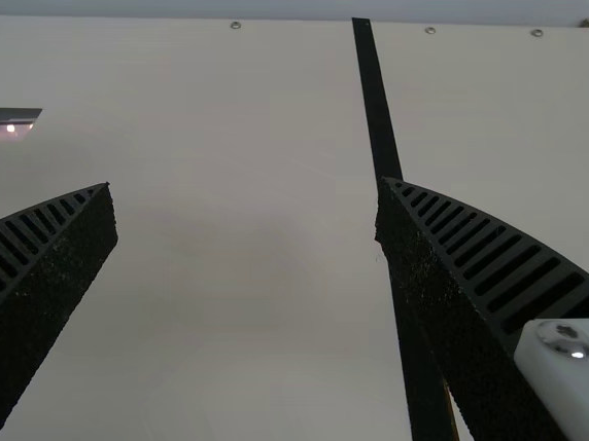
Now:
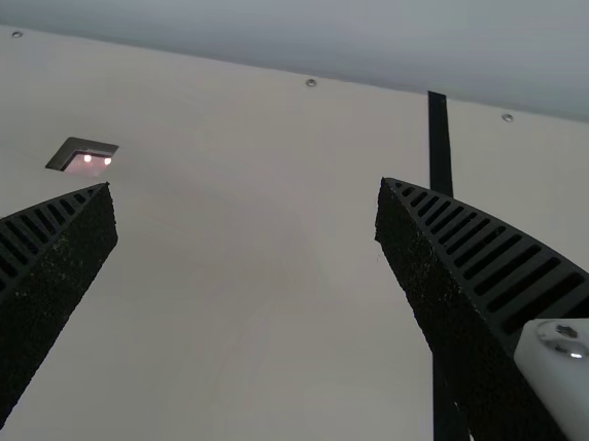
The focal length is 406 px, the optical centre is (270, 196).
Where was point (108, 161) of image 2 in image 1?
[31, 127]
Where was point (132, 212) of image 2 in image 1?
[64, 168]
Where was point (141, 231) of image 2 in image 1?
[76, 184]
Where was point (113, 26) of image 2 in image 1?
[22, 1]
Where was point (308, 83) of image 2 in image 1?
[233, 26]
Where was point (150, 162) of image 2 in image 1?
[78, 120]
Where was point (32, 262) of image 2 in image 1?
on the gripper
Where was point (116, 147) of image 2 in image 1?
[40, 110]
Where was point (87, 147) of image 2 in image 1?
[8, 116]
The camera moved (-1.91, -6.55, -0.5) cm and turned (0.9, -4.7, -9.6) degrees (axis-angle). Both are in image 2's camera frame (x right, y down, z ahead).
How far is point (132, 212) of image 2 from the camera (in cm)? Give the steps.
Same point in image 1: (64, 168)
Lens distortion: small
Without the rotation = (64, 168) rotated by (-0.9, 4.7, 9.6) degrees = (111, 145)
Parallax in y = 145 - 212 = -67 px
Pixels from centre = 145 - 196 = -51 px
Depth = (focal length · move down - pixels from centre · move ahead) / parallax = (406 · (-6.55) - (-51) · (-0.5)) / (-67) = (-2659.3 - 25.5) / (-67) = -2684.8 / (-67) = 40.1 cm
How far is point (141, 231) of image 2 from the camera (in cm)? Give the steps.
Same point in image 1: (76, 184)
Lens distortion: small
Without the rotation = (76, 184) rotated by (-0.9, 4.7, 9.6) degrees = (119, 162)
Parallax in y = 162 - 231 = -69 px
Pixels from centre = 162 - 196 = -34 px
Depth = (focal length · move down - pixels from centre · move ahead) / parallax = (406 · (-6.55) - (-34) · (-0.5)) / (-69) = (-2659.3 - 17) / (-69) = -2676.3 / (-69) = 38.8 cm
